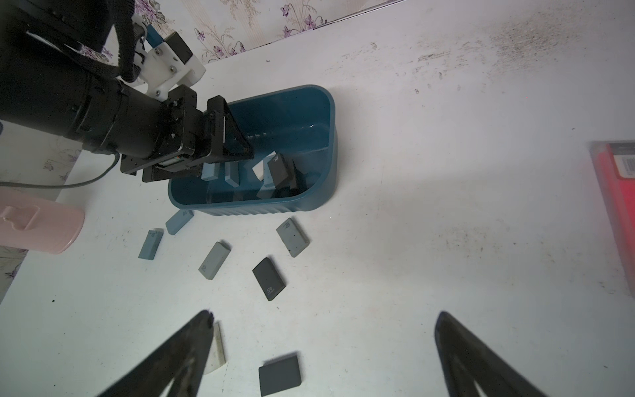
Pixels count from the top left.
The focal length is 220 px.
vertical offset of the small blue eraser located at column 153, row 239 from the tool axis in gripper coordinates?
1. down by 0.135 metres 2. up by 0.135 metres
1
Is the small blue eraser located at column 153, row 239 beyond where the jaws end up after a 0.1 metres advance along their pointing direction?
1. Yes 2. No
1
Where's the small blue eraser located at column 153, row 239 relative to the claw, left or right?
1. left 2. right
1
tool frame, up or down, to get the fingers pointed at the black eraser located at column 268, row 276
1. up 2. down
2
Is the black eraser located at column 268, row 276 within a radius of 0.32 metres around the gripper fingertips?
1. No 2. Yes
2
